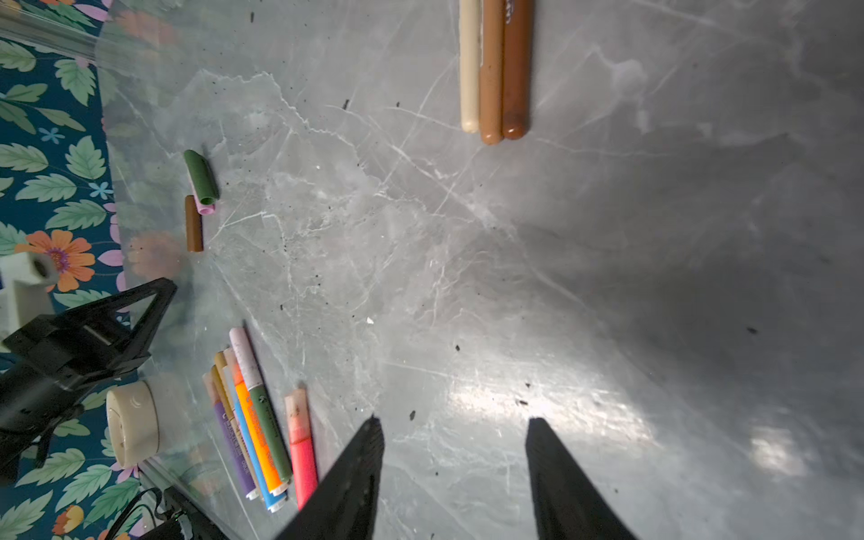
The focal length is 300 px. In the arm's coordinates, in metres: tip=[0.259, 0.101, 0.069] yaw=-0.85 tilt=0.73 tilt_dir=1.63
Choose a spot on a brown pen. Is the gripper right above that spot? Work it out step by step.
Brown pen: pixel (514, 83)
Spot straight below the gripper: (521, 369)
Error right in the picture ≈ 0.002 m
Error up in the picture ≈ 0.116 m
Picture right, in the arm's axes = (cos(yaw), sin(yaw)) = (cos(-0.85), sin(-0.85)) = (0.660, -0.751)
Picture up, in the arm's axes = (-sin(yaw), cos(yaw)) = (0.751, 0.660)
Move = error right · picture right + error up · picture up = 0.002 · (0.660, -0.751) + 0.116 · (0.751, 0.660) = (0.088, 0.075) m
Target = tip + move = (0.259, 0.101) + (0.088, 0.075) = (0.347, 0.176) m
Distance to move = √(0.088² + 0.075²) = 0.116 m
Lined up (within 0.02 m)? 0.116 ≥ 0.02, so no
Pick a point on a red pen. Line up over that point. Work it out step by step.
Red pen: pixel (295, 402)
Spot straight below the gripper: (521, 369)
Error right in the picture ≈ -0.183 m
Error up in the picture ≈ -0.061 m
Picture right, in the arm's axes = (cos(yaw), sin(yaw)) = (cos(-0.85), sin(-0.85)) = (0.660, -0.751)
Picture up, in the arm's axes = (-sin(yaw), cos(yaw)) = (0.751, 0.660)
Move = error right · picture right + error up · picture up = -0.183 · (0.660, -0.751) + (-0.061) · (0.751, 0.660) = (-0.167, 0.097) m
Target = tip + move = (0.259, 0.101) + (-0.167, 0.097) = (0.092, 0.198) m
Distance to move = √((-0.167)² + 0.097²) = 0.193 m
Lined up already (within 0.02 m)? 0.193 ≥ 0.02, so no
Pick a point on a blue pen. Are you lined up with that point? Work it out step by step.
Blue pen: pixel (274, 501)
Spot straight below the gripper: (521, 369)
Error right in the picture ≈ -0.225 m
Error up in the picture ≈ -0.158 m
Picture right, in the arm's axes = (cos(yaw), sin(yaw)) = (cos(-0.85), sin(-0.85)) = (0.660, -0.751)
Picture up, in the arm's axes = (-sin(yaw), cos(yaw)) = (0.751, 0.660)
Move = error right · picture right + error up · picture up = -0.225 · (0.660, -0.751) + (-0.158) · (0.751, 0.660) = (-0.267, 0.065) m
Target = tip + move = (0.259, 0.101) + (-0.267, 0.065) = (-0.008, 0.166) m
Distance to move = √((-0.267)² + 0.065²) = 0.275 m
Lined up (within 0.02 m)? 0.275 ≥ 0.02, so no
